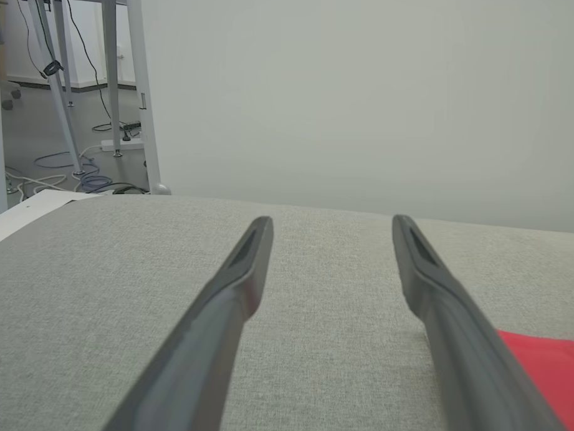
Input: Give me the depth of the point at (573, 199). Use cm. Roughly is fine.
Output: 64cm
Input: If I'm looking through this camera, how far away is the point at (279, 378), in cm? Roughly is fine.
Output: 24cm
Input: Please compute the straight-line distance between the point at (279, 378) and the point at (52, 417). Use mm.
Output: 152mm
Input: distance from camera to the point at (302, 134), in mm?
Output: 666mm
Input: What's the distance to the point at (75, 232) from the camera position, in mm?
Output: 398mm
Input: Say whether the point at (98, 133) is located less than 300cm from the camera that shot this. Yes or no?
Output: Yes
